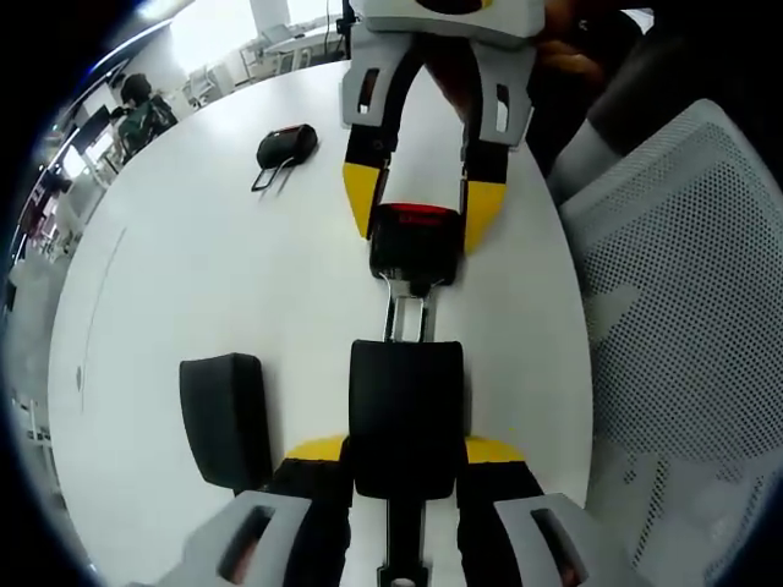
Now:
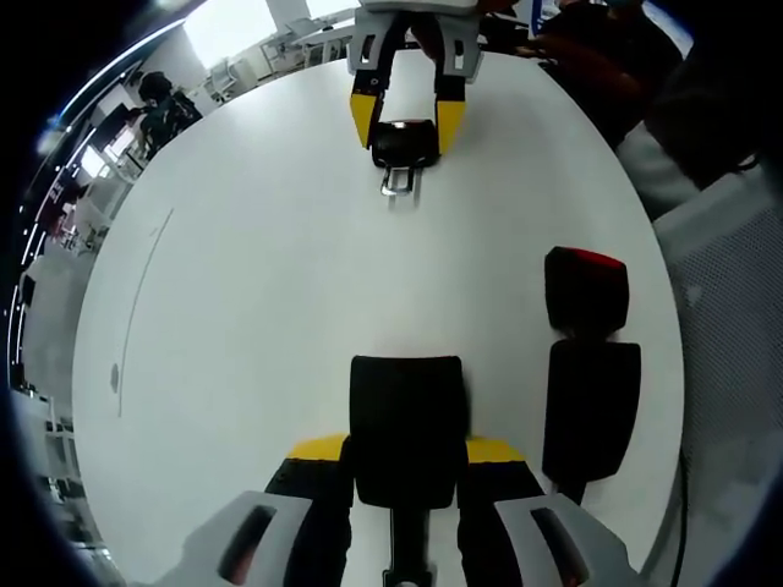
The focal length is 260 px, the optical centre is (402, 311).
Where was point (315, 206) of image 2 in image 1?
[211, 217]
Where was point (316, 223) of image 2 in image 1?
[209, 232]
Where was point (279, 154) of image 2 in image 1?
[202, 171]
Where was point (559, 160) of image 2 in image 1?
[446, 149]
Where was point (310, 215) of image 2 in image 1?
[206, 226]
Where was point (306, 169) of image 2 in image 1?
[215, 184]
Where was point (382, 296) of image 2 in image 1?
[237, 293]
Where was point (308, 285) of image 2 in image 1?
[194, 285]
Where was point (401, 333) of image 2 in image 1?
[245, 324]
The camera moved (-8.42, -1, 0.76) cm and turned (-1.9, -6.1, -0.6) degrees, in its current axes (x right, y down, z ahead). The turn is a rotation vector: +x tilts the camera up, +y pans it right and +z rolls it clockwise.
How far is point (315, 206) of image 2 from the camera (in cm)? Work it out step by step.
Same point in image 1: (211, 217)
Lens distortion: too large to triangulate
Depth: about 18.6 cm
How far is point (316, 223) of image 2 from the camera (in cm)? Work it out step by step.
Same point in image 1: (209, 232)
Lens distortion: too large to triangulate
Depth: about 18.0 cm
